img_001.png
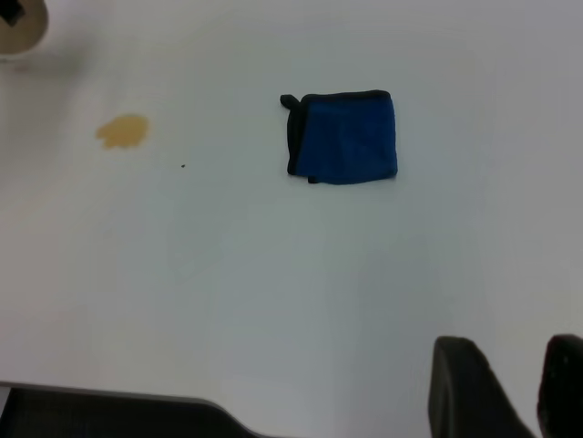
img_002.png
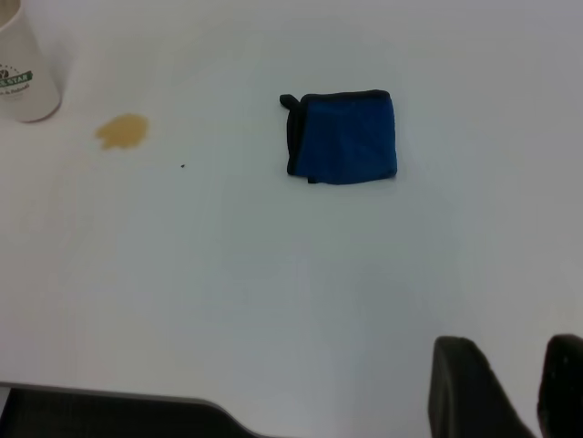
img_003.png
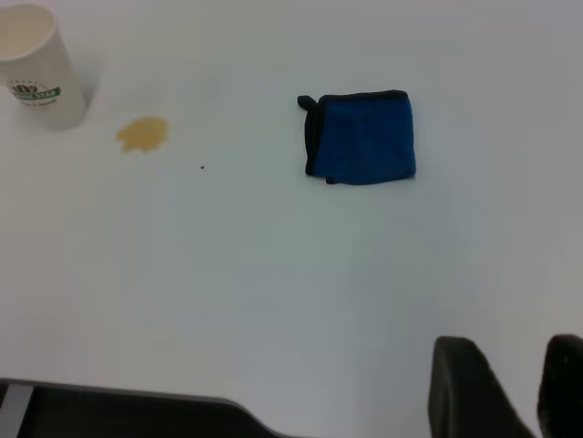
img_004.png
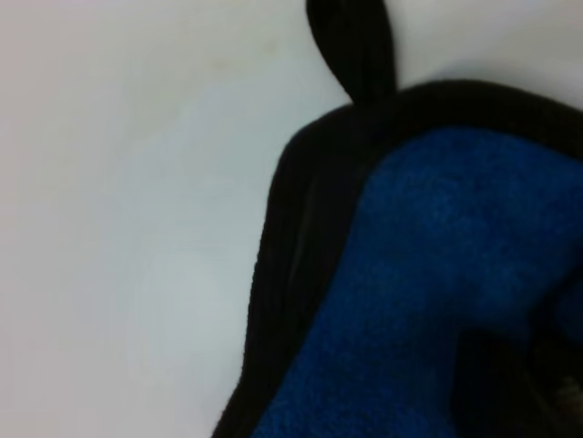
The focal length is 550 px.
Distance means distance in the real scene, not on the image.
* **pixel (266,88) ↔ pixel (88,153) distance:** 2 inches
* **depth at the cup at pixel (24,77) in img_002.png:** 22 inches
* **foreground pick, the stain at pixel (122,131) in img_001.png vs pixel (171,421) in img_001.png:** pixel (171,421) in img_001.png
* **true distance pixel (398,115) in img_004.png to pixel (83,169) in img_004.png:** 3 inches
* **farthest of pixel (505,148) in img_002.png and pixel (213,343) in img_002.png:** pixel (505,148) in img_002.png
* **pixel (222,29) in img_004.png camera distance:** 5 inches
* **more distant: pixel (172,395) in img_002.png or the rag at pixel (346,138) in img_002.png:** the rag at pixel (346,138) in img_002.png
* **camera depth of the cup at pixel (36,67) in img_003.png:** 21 inches
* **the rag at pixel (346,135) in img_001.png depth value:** 23 inches
